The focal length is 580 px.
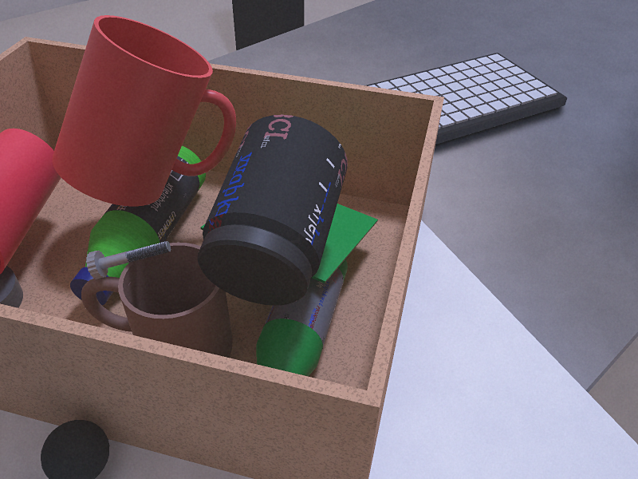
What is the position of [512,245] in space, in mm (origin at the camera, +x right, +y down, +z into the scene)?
(178, 5, 535)

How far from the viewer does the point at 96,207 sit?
1.831ft

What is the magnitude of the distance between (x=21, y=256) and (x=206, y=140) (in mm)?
198

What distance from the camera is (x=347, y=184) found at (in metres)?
0.569

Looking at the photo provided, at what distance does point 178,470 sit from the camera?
0.378 meters

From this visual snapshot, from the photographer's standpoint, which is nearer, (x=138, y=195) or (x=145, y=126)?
(x=145, y=126)

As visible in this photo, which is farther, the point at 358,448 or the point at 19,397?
the point at 19,397

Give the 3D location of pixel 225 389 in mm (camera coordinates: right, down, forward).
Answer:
(-49, 79, 306)

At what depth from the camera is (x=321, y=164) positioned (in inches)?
14.86

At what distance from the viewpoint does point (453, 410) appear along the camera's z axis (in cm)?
41.2

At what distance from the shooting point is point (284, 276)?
351mm

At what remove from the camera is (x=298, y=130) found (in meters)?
0.381

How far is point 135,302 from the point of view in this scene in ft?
1.368

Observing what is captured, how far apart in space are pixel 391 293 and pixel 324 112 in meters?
0.240

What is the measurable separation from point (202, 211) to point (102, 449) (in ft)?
0.829

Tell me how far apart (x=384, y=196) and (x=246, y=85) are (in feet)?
0.548

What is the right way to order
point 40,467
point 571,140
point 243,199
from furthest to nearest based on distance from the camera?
point 571,140, point 40,467, point 243,199

